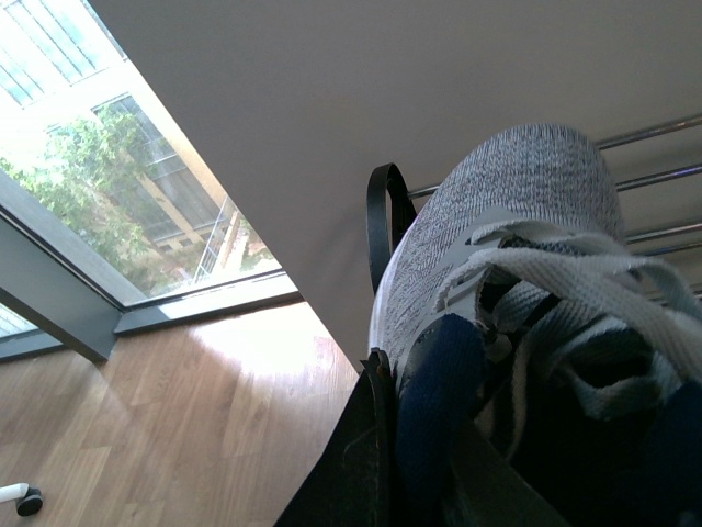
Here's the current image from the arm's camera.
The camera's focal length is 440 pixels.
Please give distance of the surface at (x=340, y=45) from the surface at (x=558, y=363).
The distance separating the surface at (x=340, y=45) and the surface at (x=558, y=363) is roughly 13 inches.

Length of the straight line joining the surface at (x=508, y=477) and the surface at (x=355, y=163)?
Going straight from the surface at (x=508, y=477) to the surface at (x=355, y=163) covers 16 inches.

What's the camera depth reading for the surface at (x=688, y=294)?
Judging by eye, the surface at (x=688, y=294) is 4 inches from the camera.

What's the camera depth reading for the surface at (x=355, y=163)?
The photo places the surface at (x=355, y=163) at a depth of 18 inches.

